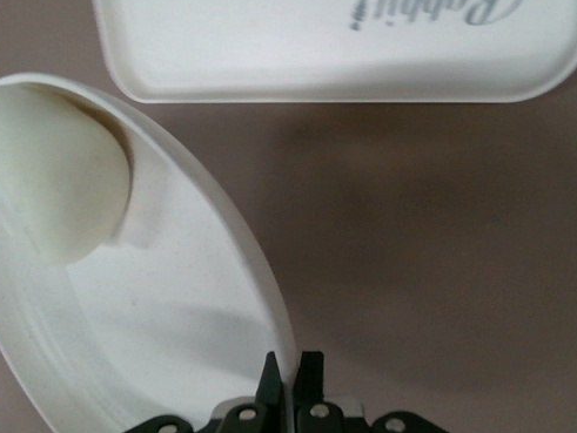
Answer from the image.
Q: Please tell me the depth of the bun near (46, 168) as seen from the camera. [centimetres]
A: 15.0 centimetres
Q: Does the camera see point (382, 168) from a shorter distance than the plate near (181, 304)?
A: No
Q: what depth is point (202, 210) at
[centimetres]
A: 15.4 centimetres
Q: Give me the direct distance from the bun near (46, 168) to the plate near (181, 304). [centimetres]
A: 6.7 centimetres
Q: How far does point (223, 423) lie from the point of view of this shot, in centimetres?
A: 11.7 centimetres
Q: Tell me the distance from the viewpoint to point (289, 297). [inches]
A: 13.0 inches
